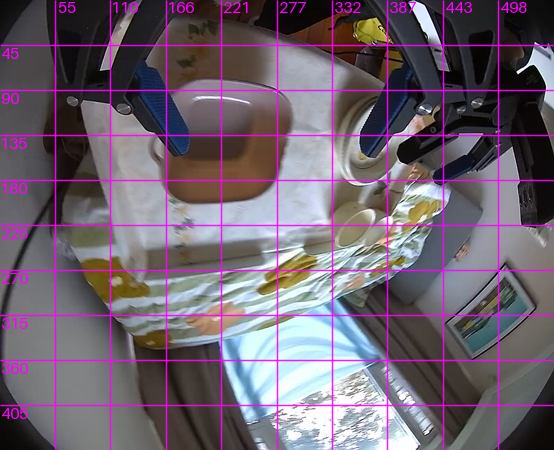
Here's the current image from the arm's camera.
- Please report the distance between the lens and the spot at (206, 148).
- 10.3in.
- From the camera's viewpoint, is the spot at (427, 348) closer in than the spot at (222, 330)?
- No.
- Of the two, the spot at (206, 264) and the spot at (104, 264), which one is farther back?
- The spot at (104, 264).
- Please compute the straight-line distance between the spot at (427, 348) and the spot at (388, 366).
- 15.4in.
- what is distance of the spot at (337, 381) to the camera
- 45.5in.
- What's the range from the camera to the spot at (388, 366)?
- 45.3in.
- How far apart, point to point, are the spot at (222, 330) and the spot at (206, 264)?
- 30.9in.
